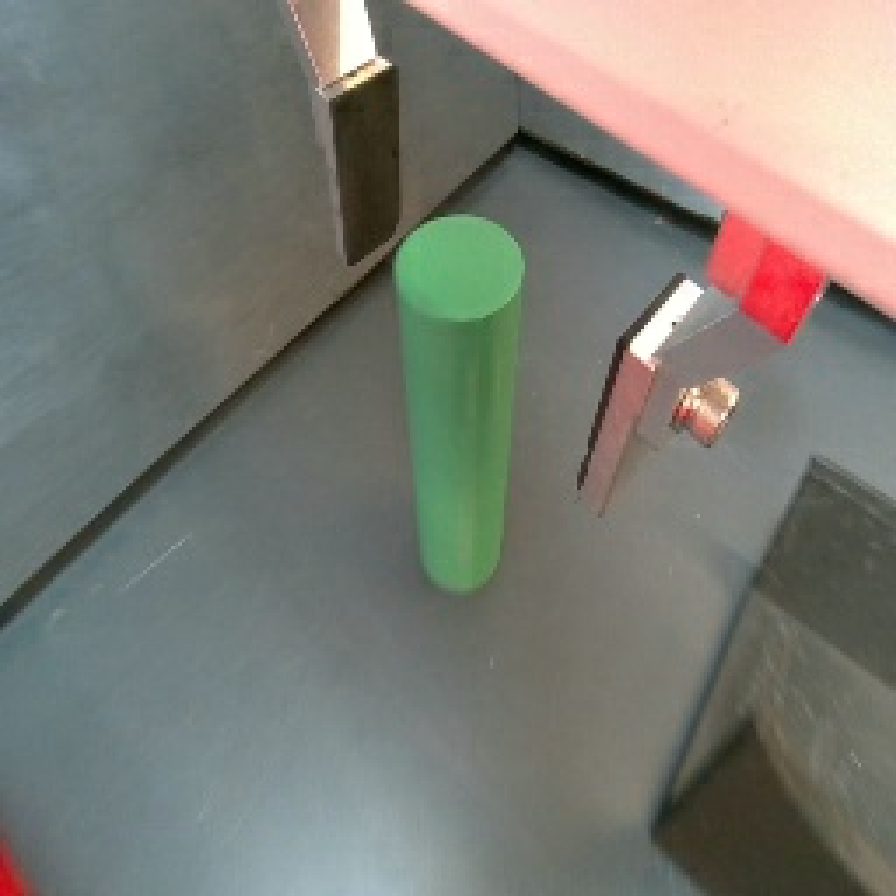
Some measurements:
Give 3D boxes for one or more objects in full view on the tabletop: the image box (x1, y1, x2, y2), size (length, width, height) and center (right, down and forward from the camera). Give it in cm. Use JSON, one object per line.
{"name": "green cylinder", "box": [396, 214, 525, 595], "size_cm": [3.0, 3.0, 10.0], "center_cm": [0.4, -0.2, 17.5]}

